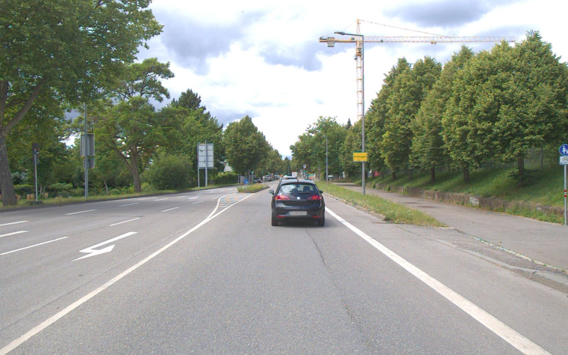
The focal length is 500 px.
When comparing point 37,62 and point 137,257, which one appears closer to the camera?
point 137,257

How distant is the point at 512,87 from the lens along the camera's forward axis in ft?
81.8

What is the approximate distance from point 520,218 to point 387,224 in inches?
334

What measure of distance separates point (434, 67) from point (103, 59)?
28402 millimetres

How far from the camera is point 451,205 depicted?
3154 centimetres

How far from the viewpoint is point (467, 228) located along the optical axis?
17.5m

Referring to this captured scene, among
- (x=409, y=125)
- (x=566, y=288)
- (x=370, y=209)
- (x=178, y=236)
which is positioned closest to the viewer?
(x=566, y=288)

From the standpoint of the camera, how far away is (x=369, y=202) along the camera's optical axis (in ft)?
79.4

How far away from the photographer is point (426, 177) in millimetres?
50696

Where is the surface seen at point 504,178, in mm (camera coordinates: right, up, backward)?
(13686, -74, -31217)

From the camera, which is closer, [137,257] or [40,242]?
[137,257]

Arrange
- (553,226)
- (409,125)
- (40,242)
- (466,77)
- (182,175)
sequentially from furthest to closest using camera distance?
(182,175)
(409,125)
(466,77)
(553,226)
(40,242)

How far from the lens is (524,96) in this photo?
24970mm

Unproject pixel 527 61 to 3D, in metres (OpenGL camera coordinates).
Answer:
(12.60, 5.73, -25.98)

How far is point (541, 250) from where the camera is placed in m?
11.6

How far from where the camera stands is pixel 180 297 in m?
6.56

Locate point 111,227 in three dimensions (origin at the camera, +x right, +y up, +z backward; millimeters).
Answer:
(-5330, -1459, -15655)

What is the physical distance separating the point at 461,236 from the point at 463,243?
2.51m

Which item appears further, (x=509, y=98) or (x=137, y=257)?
(x=509, y=98)

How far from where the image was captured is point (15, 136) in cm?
2876

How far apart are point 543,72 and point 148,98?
31.9 metres

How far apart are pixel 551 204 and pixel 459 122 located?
6.60 metres

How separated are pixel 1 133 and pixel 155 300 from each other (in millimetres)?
22835
